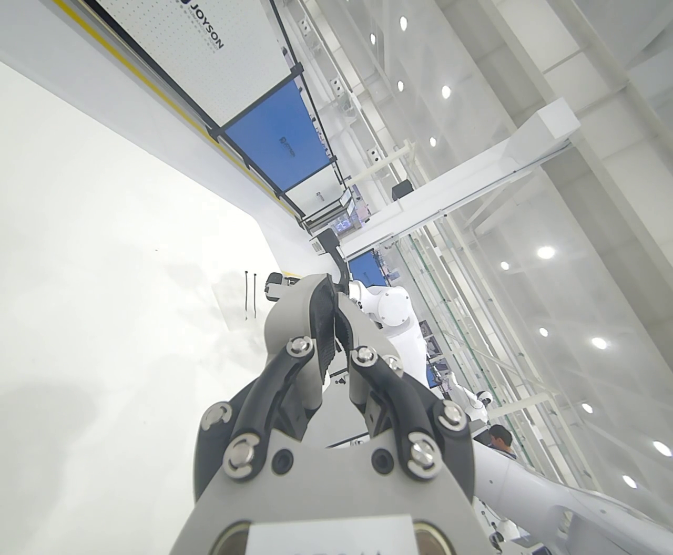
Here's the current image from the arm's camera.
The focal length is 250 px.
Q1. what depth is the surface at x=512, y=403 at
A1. 425 cm

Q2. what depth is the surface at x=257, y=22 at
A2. 164 cm

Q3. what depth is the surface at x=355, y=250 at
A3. 425 cm

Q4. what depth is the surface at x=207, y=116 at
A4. 207 cm

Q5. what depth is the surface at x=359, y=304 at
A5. 44 cm

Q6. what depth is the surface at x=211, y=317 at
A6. 39 cm

